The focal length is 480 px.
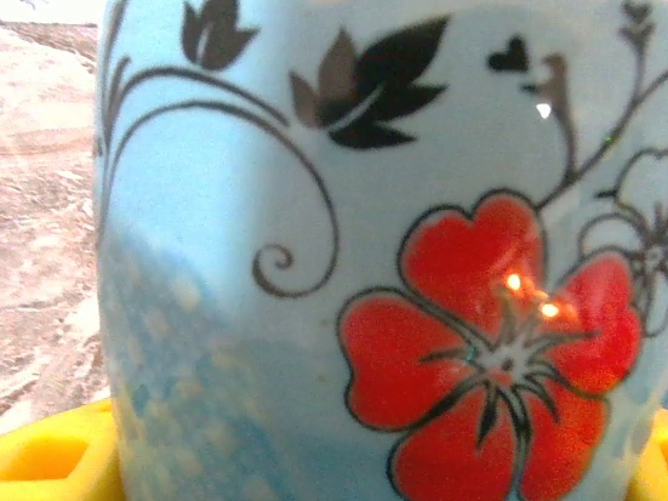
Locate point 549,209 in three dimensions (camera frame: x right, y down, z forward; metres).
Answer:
(0.023, -0.004, 0.049)

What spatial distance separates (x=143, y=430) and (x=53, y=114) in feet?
0.79

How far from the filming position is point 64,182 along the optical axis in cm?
21.2

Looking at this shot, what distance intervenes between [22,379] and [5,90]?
7.40 inches

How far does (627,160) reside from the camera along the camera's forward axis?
0.05m

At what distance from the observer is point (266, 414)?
0.171 ft

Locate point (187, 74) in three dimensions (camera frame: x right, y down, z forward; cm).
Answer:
(-1.5, -1.8, 5.0)

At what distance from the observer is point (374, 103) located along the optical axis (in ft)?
0.15

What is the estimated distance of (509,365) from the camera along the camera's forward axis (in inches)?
2.00

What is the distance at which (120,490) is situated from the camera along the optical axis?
0.06 metres

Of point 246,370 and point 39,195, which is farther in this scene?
point 39,195

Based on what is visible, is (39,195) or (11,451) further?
(39,195)

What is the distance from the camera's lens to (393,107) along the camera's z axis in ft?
0.15

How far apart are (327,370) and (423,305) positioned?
0.01m

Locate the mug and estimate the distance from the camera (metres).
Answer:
(386, 250), 0.049 metres

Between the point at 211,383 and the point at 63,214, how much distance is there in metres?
0.18

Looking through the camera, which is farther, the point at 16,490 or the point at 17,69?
the point at 17,69

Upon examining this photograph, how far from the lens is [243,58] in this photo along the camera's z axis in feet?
0.16
